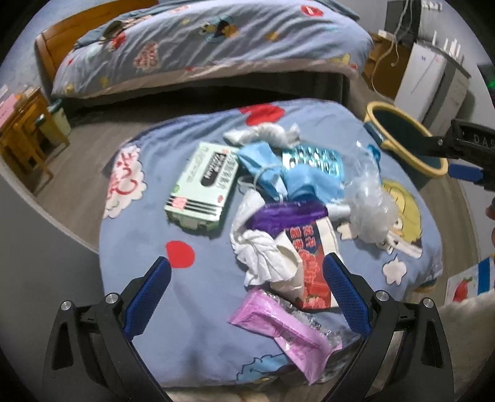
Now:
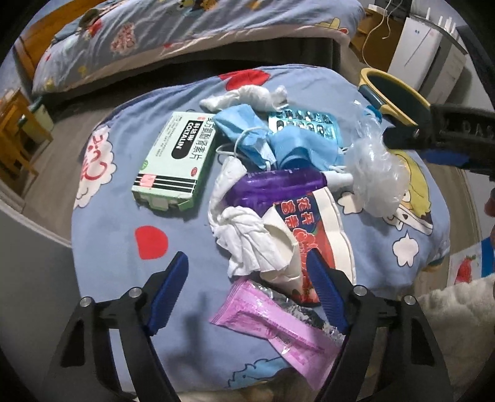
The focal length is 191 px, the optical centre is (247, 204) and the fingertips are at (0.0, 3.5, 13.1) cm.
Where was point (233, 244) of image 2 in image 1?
[250, 260]
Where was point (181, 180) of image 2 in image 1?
[209, 205]
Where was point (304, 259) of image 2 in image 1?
[306, 273]
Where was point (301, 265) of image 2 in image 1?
[304, 278]
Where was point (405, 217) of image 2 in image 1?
[395, 243]
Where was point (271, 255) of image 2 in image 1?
[281, 269]
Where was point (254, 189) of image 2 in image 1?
[269, 217]
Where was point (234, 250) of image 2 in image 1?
[251, 264]
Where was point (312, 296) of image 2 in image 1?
[311, 303]
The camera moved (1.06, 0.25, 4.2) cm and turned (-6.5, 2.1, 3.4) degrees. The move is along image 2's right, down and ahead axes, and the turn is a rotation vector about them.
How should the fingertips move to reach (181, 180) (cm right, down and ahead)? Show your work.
Match in image 1: (209, 205)
Lens distortion: too large to triangulate
Depth by eye ~ 17.3 cm
Right of the camera ~ -6.3 cm
Down from the camera ~ -2.3 cm
From the fingertips = (right, down, depth) - fingertips = (-6.3, -2.3, 17.3) - (0.0, 3.5, 13.1) = (-6.3, -5.8, 4.2) cm
Between the fingers? no
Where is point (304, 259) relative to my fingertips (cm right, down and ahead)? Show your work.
Match in image 1: (306, 273)
Lens distortion: too large to triangulate
Depth by eye ~ 14.1 cm
Right of the camera ~ 4.5 cm
Down from the camera ~ 4.3 cm
From the fingertips = (right, down, depth) - fingertips = (4.5, 4.3, 14.1) - (0.0, 3.5, 13.1) = (4.5, 0.8, 1.0) cm
Between the fingers? maybe
